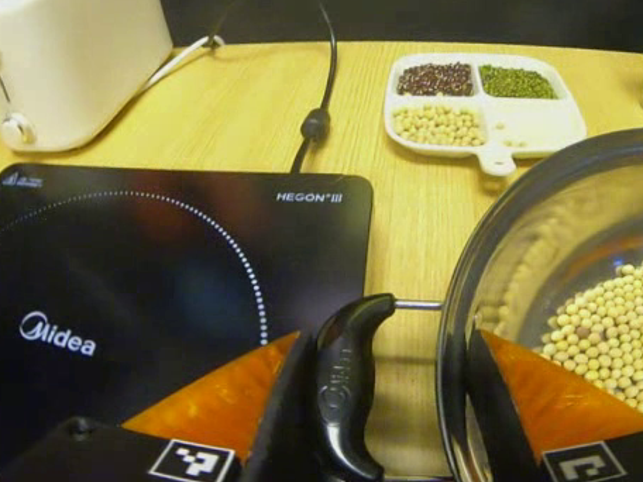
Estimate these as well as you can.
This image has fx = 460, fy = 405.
(1) Find the distance between the white toaster @ (x=62, y=48) and the point at (x=130, y=295). (Use 'can't see it' if it's out of view.)
Solution: 24.4 centimetres
(2) Checking: how far is the point at (x=223, y=448) from my camera right now?
Solution: 9.4 centimetres
(3) Can you tell how far the black induction cooktop @ (x=112, y=302) is from the camera? (Use 'can't see it' if it's out of view.)
Solution: 19.2 centimetres
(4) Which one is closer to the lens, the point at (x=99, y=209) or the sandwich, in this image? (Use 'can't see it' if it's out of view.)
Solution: can't see it
